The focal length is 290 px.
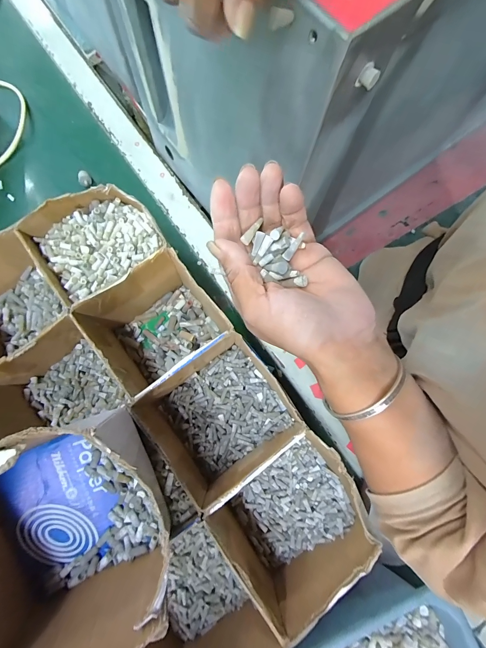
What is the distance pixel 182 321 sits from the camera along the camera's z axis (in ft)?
1.35

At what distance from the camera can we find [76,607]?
20.2 cm

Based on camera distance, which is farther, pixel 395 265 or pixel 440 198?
pixel 440 198

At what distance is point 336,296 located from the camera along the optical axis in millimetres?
180

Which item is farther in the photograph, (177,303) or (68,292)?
(177,303)

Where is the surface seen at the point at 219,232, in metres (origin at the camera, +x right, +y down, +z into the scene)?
(-0.017, -0.059, 0.192)

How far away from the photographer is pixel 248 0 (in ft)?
0.46

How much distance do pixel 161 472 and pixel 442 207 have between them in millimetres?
567

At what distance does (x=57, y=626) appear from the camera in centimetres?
19.1

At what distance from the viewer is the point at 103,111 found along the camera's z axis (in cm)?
50.1

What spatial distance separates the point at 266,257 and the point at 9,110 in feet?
2.03

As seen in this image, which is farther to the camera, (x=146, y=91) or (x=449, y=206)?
(x=449, y=206)

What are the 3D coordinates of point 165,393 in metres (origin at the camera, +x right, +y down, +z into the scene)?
(-0.103, 0.092, 0.365)

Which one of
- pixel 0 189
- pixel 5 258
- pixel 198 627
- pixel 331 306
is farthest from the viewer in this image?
pixel 0 189

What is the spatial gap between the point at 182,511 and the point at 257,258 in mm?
255

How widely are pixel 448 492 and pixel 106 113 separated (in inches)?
26.73

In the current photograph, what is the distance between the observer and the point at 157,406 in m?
0.36

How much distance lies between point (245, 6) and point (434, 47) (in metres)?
0.17

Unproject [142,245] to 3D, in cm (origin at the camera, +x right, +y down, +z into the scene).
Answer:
(-12.7, -9.5, 35.3)

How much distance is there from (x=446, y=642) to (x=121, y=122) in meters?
0.80

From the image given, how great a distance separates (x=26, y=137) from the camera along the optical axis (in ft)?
1.62

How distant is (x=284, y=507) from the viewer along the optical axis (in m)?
0.35

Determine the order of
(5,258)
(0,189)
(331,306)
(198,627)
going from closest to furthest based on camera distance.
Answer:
(331,306) < (198,627) < (5,258) < (0,189)
